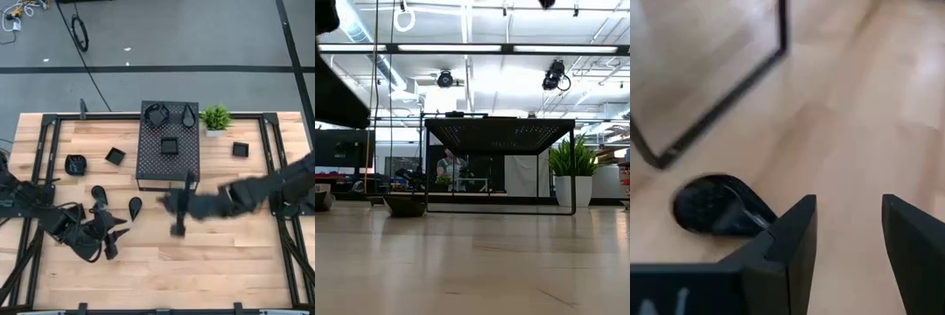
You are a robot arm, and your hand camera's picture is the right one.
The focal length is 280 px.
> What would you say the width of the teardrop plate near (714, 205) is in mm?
68 millimeters.
